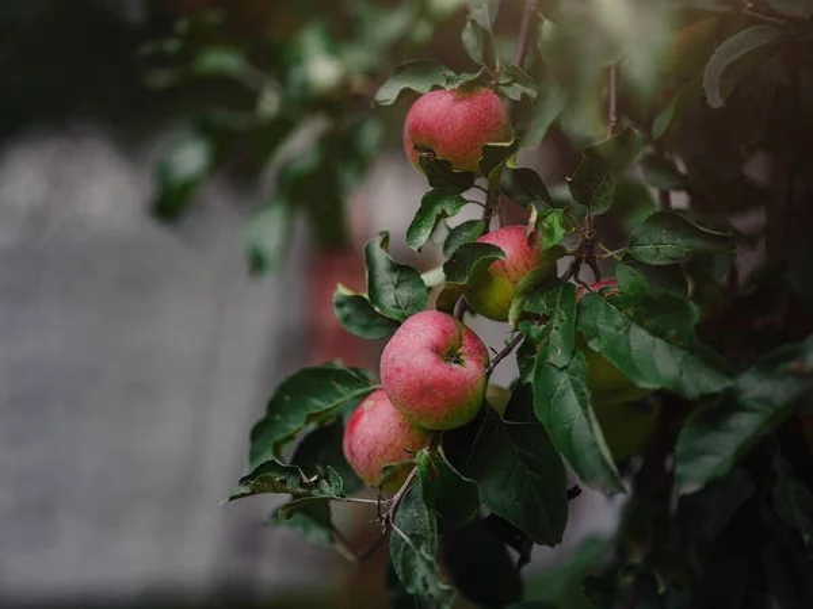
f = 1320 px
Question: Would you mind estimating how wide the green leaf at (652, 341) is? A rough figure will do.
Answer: 0.05 meters

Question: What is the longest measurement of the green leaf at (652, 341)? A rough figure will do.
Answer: 0.09 meters

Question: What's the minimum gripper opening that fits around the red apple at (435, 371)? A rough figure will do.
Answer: 0.07 meters

